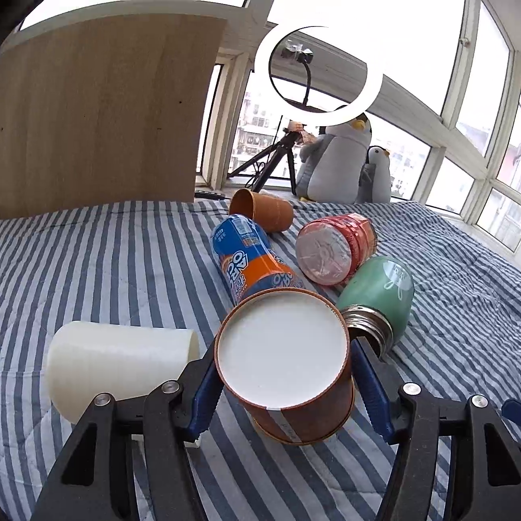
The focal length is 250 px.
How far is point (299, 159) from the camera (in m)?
0.60
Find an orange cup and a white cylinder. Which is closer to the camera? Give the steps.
Orange cup: pixel (271, 212), depth ≈ 34.9 cm
White cylinder: pixel (93, 359), depth ≈ 8.9 cm
Compare the depths: 8.9 < 34.9
Closer to the camera: white cylinder
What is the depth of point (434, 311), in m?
0.33
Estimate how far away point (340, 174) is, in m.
0.58
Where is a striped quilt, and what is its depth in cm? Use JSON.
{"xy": [133, 263], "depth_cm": 24.9}
